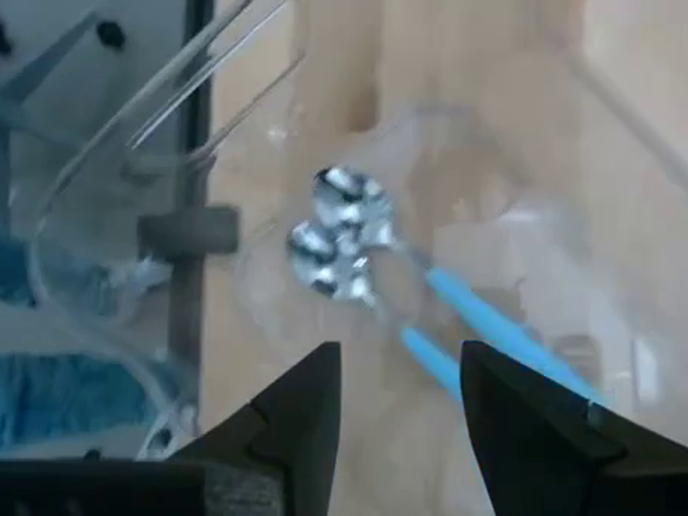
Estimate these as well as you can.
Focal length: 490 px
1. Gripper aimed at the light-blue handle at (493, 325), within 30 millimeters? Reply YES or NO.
NO.
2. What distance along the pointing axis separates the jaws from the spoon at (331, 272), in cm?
12.5 centimeters.
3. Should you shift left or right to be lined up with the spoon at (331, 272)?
Left.
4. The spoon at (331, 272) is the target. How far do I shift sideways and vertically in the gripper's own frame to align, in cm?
2.1 centimeters left, 2.5 centimeters down.
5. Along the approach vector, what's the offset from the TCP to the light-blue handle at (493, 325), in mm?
93 millimeters.
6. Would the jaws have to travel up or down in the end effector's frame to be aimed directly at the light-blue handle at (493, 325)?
Down.
